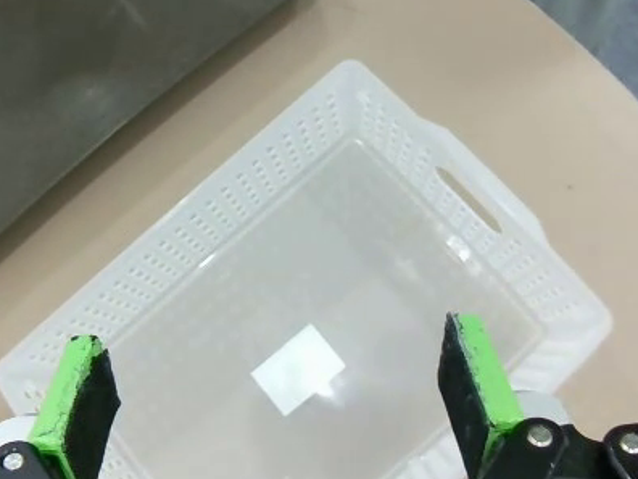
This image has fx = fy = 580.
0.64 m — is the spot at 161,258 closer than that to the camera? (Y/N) Y
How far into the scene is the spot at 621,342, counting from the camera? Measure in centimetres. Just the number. 35.7
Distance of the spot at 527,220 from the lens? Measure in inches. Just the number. 12.0
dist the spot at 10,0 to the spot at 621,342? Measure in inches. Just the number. 22.7
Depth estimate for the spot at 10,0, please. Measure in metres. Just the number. 0.453
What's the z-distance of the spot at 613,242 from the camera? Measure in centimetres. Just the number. 37.2
